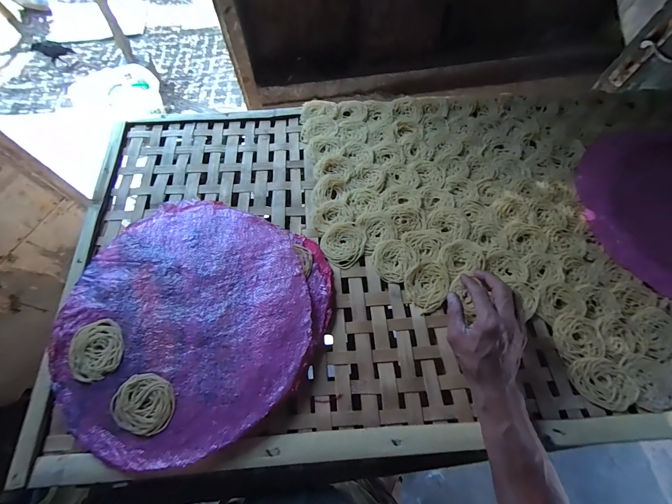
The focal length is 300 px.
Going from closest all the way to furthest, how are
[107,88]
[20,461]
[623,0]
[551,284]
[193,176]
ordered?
1. [20,461]
2. [551,284]
3. [193,176]
4. [623,0]
5. [107,88]

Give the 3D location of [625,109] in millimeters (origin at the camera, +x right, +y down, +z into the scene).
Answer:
(579, -285, 607)

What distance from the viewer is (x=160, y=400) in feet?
1.197

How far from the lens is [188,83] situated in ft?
6.591

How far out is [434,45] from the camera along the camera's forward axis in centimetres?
90.2

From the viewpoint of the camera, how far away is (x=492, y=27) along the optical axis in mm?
896

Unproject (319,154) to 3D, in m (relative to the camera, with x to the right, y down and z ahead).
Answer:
(-0.032, -0.182, 0.569)

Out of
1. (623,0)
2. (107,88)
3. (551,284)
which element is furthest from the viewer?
(107,88)

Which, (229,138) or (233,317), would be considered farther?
(229,138)

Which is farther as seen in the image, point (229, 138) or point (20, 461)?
point (229, 138)

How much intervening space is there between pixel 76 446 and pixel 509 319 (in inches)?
21.26

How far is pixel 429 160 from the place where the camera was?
0.570 m

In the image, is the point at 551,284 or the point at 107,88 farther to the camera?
the point at 107,88

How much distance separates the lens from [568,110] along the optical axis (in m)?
0.616

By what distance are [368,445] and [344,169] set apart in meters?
0.429

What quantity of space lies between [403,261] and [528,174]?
294 millimetres

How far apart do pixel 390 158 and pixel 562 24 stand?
793mm

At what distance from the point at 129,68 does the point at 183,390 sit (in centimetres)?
206.0

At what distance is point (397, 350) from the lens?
16.76 inches

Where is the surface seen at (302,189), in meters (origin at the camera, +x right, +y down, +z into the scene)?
(-0.061, -0.113, 0.549)

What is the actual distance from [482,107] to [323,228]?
42.1 centimetres

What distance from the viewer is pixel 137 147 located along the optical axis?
570mm

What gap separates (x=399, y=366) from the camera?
0.412 m
